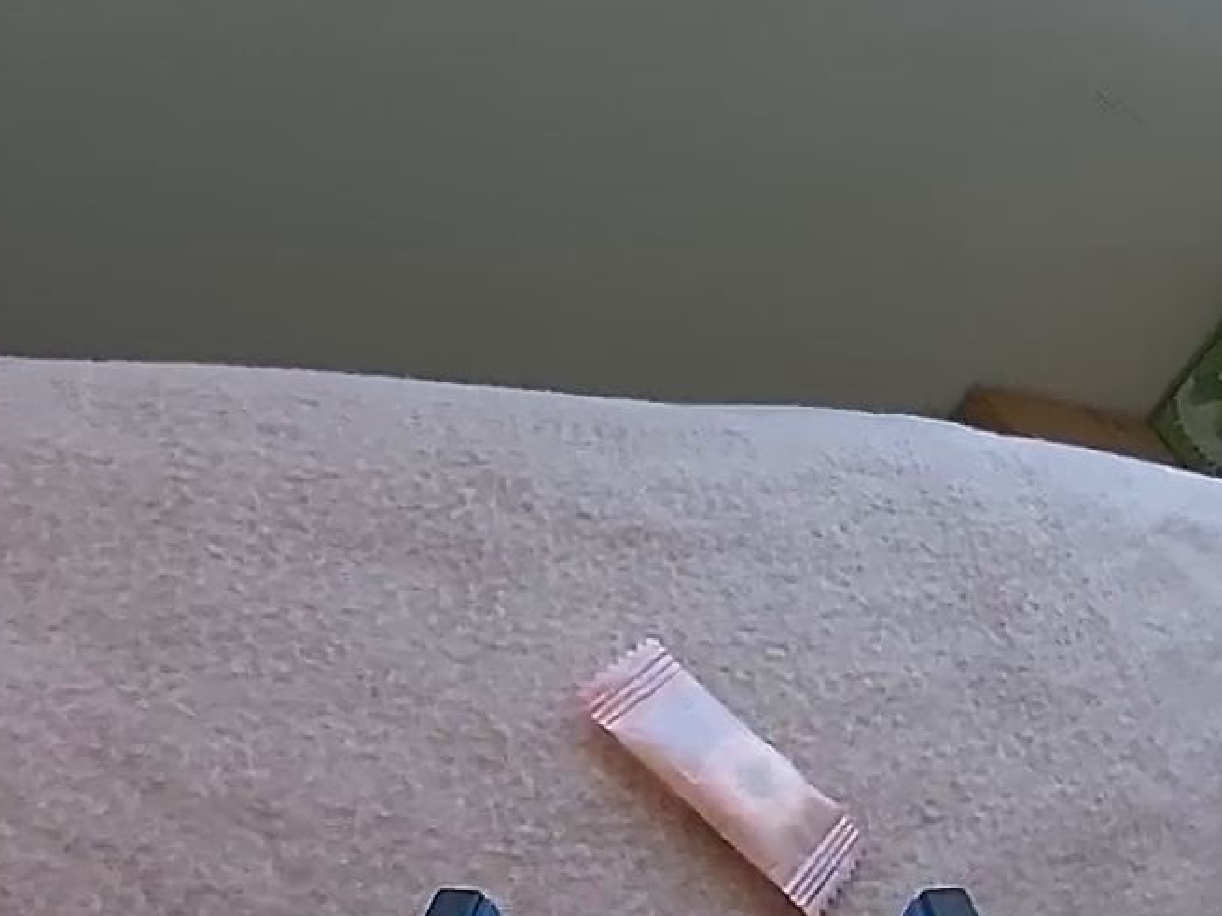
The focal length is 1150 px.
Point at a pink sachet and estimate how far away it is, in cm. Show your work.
Pixel: (721, 777)
Edge pixels: (609, 666), (842, 881)
Span in pixels = √((842 − 609)² + (881 − 666)²) = 317 px
True span ≈ 4.8 cm
Distance = focal length × true span ÷ span in pixels = 1150 × 4.8 ÷ 317 = 17.4 cm
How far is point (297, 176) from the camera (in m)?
0.527
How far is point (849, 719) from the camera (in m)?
0.197
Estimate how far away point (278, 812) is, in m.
0.142
